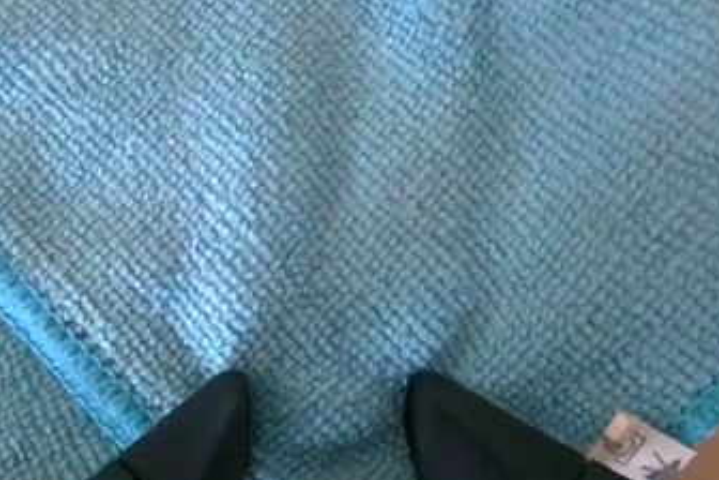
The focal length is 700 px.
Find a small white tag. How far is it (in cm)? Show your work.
Position in the image: (643, 453)
Edges: (604, 434), (679, 472)
Span in the image = sqrt((679 - 604)^2 + (472 - 434)^2) = 84 px
Physical span ≈ 1.1 cm
Depth = focal length * physical span / span in the image = 700 * 1.1 / 84 = 9.2 cm
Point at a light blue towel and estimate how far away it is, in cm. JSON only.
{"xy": [105, 144], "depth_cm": 11.3}
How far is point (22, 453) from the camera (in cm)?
10.7
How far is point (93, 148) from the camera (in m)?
0.11
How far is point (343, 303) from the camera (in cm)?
10.4
